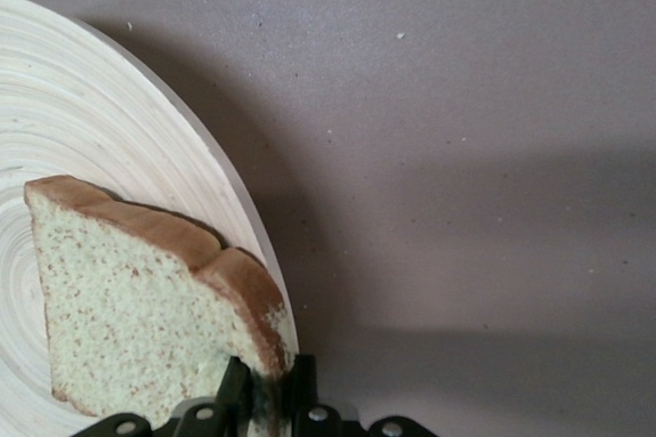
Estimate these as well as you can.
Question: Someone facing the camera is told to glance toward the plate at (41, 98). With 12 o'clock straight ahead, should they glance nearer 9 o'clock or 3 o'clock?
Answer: 3 o'clock

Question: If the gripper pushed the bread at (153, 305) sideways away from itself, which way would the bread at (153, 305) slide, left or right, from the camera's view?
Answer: left

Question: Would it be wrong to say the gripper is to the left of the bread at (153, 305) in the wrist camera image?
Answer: yes

